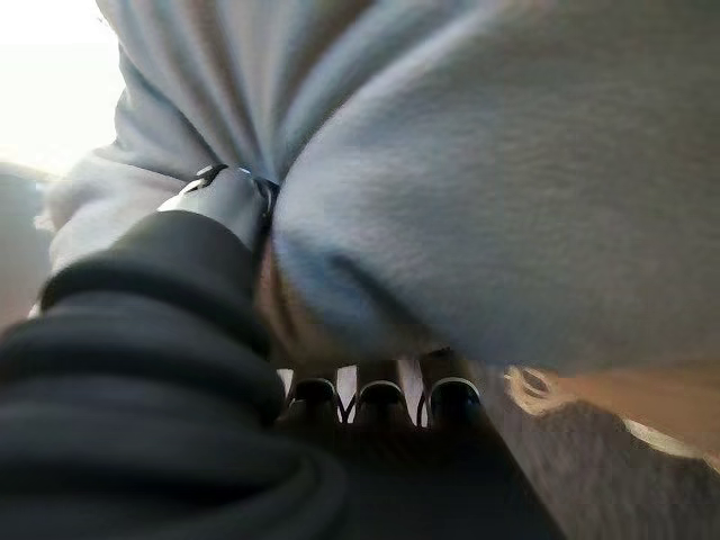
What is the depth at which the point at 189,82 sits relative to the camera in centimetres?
9.6

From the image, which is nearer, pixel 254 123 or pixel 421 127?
pixel 421 127

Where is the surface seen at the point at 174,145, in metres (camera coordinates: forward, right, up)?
(0.108, -0.048, 0.031)

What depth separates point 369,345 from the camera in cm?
8.5

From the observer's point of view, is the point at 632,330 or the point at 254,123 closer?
the point at 632,330

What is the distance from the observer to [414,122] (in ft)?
0.216

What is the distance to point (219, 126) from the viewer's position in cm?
9.9

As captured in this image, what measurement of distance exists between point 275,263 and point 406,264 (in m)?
0.032

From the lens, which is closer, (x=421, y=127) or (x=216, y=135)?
(x=421, y=127)

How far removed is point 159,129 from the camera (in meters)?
0.108

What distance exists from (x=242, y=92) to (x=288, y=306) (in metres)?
0.056

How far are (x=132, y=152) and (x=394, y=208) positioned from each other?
89mm

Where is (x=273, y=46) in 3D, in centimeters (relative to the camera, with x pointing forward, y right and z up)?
(7.9, -1.3, 4.5)

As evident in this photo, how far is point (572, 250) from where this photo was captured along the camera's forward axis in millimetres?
63

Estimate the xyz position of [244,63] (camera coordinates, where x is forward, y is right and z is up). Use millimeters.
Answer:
(87, -22, 45)

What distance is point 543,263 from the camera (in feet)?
0.214

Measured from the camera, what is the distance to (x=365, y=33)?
0.068 metres

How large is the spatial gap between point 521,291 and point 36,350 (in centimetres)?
7.6

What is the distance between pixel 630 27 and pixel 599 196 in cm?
2.5

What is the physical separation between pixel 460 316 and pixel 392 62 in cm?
5.2

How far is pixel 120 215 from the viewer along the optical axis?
0.324ft
